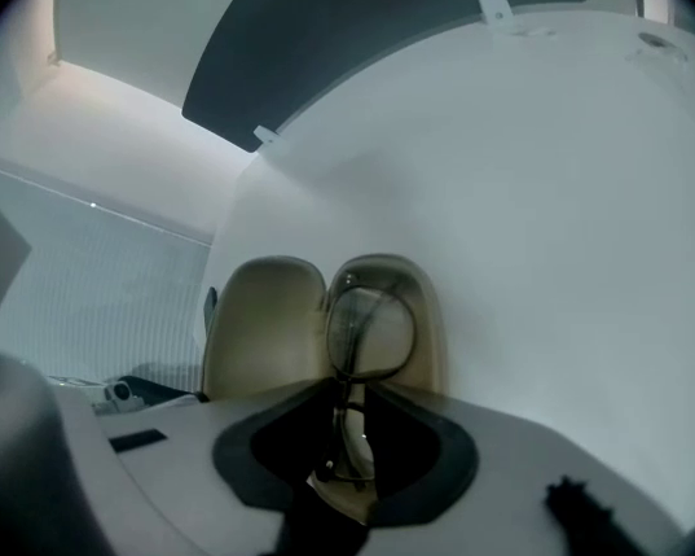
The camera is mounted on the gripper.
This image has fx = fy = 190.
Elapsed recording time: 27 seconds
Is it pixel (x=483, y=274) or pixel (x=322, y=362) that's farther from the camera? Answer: Depth comparison of pixel (x=483, y=274) and pixel (x=322, y=362): the farther is pixel (x=322, y=362).
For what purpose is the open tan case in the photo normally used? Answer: Storing and protecting eyeglasses
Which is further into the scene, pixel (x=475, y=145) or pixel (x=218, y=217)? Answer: Between pixel (x=475, y=145) and pixel (x=218, y=217), the greater distance from the camera belongs to pixel (x=218, y=217).
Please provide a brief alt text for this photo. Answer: Gripper with eyeglasses over an open case
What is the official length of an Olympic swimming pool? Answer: An Olympic swimming pool is 50 metres long.
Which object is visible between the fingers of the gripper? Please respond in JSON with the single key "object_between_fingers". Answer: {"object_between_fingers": "eyeglasses"}
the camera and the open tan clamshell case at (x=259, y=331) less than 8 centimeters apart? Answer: No.
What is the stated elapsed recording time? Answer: 27 seconds
